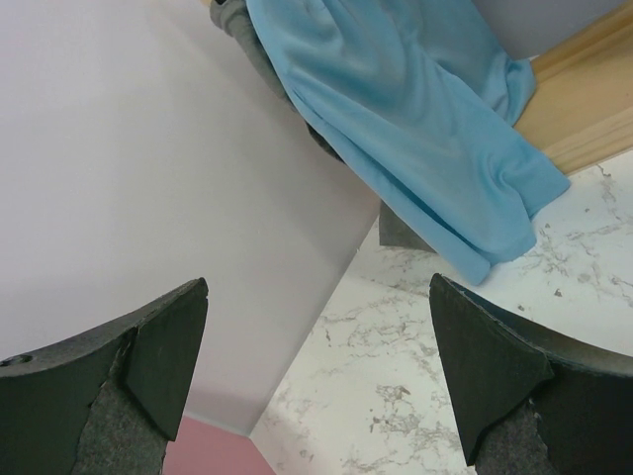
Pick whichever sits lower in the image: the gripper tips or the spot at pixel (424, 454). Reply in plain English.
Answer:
In the image, the spot at pixel (424, 454) appears lower than the gripper tips.
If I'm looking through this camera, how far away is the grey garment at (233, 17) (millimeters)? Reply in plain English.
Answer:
Estimated at 400 millimeters.
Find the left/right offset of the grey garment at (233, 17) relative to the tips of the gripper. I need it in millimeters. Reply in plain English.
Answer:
Just about 90 millimeters left.
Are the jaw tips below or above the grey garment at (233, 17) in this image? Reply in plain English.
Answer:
In the image, the jaw tips are below the grey garment at (233, 17).
